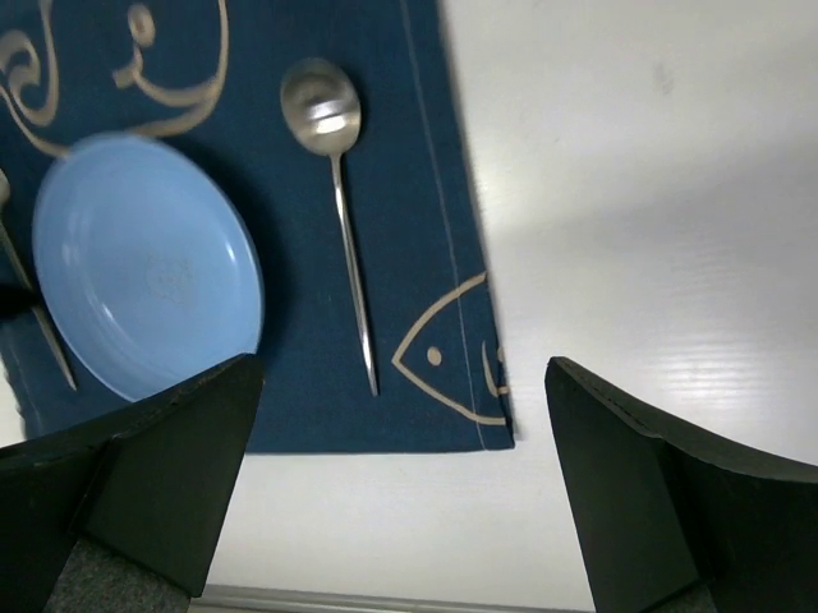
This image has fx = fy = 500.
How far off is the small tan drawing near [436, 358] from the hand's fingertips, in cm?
18.2
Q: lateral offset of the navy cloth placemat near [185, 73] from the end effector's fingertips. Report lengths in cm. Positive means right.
-15.2
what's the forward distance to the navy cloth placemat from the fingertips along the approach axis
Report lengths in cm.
24.7
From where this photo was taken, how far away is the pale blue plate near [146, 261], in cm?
37.9
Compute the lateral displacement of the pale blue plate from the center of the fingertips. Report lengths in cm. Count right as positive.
-20.4
